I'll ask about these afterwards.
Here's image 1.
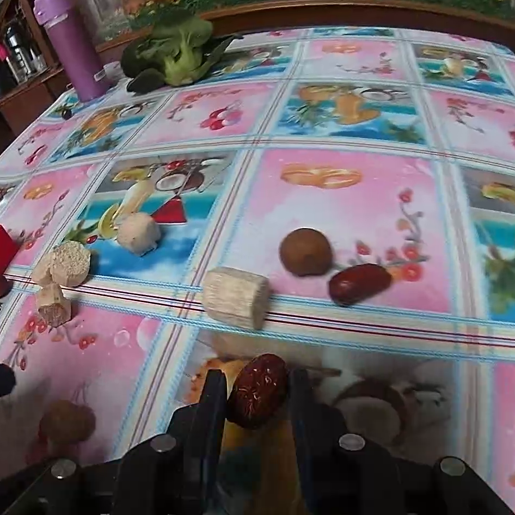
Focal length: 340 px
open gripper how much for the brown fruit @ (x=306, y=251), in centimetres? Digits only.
2.7
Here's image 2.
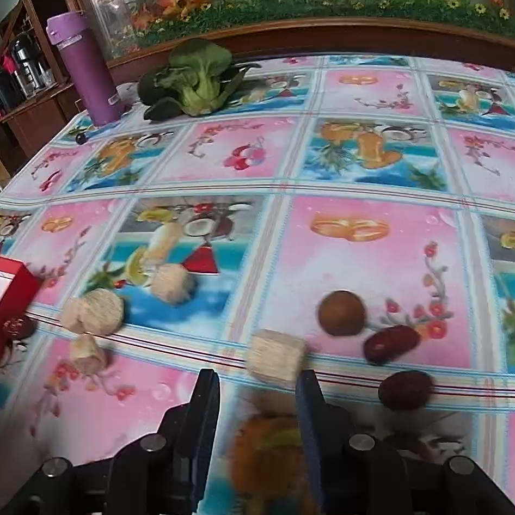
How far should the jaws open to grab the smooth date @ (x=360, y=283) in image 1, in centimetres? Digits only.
1.7
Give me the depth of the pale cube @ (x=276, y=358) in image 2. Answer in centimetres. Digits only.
15.0
